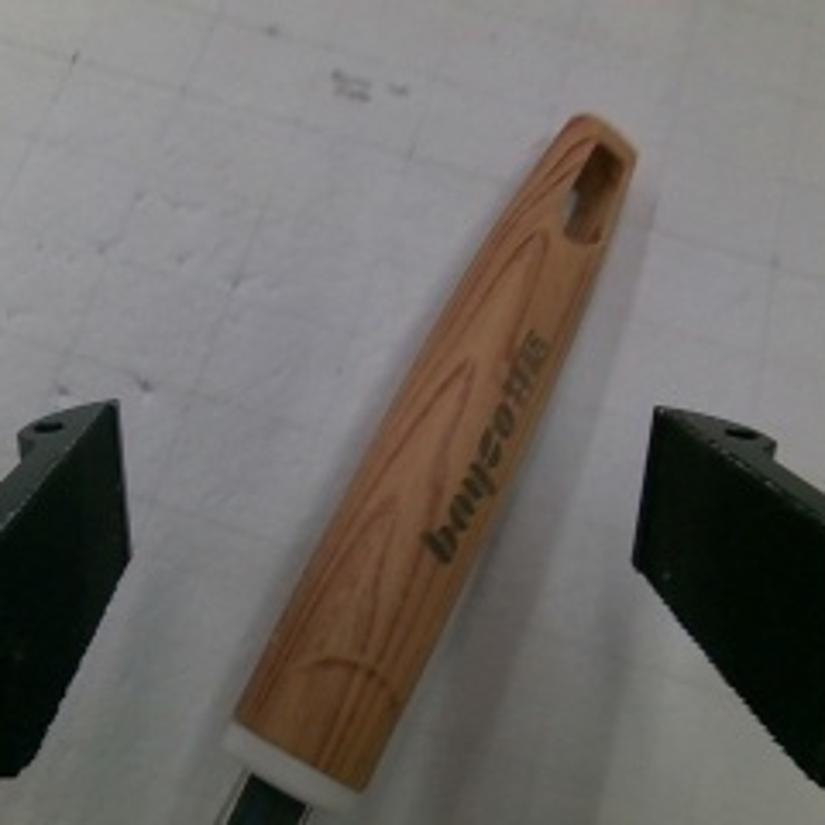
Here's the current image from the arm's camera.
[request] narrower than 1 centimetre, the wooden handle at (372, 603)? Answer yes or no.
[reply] No
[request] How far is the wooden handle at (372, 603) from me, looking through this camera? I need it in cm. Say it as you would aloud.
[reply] Ten centimetres
